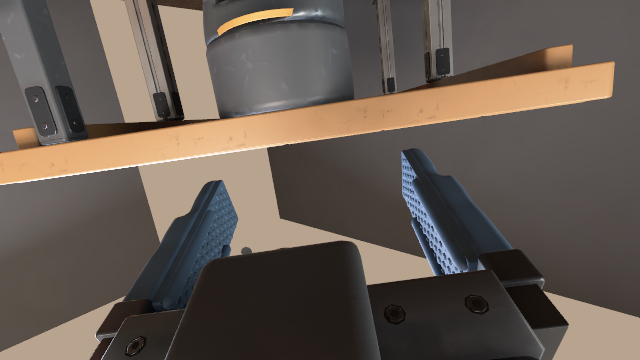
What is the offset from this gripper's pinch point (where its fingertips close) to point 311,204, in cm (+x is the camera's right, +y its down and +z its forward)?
(-6.6, 19.6, 217.9)

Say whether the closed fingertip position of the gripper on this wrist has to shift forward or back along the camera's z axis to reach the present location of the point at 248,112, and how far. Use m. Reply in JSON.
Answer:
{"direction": "forward", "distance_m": 0.101}

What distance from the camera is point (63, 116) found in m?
0.267

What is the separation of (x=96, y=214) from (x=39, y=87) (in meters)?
1.746

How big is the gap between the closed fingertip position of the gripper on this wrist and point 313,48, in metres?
0.149

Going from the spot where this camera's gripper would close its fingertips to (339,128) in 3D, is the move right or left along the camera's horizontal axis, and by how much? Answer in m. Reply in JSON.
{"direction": "right", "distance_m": 0.020}

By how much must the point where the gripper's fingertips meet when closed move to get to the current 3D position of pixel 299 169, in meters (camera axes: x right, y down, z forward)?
(-0.163, -0.089, 2.174)

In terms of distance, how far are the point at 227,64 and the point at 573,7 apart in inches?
51.39

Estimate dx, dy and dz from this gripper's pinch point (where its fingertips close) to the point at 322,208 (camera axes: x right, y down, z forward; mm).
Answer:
(23, 219, 2091)

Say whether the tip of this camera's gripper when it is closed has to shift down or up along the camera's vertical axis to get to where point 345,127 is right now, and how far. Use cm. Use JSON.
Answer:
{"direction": "up", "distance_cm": 5.0}

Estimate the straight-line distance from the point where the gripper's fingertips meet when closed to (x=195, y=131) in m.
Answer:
0.154

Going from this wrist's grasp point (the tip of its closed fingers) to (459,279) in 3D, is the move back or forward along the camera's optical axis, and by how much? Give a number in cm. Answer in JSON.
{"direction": "back", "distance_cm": 9.0}

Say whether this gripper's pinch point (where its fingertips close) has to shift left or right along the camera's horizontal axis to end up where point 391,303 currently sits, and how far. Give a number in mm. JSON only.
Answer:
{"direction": "right", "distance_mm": 19}

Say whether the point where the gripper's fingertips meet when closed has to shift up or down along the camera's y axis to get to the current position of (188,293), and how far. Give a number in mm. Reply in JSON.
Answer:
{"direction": "down", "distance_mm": 38}

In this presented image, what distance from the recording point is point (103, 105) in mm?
1630

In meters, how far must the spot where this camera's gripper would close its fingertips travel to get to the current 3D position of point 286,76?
0.130

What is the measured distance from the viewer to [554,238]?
1.203m

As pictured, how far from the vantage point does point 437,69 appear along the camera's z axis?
1.649ft

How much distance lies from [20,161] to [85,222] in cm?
171.4

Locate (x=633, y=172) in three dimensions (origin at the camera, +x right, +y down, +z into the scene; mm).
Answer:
(1081, -26, 990)
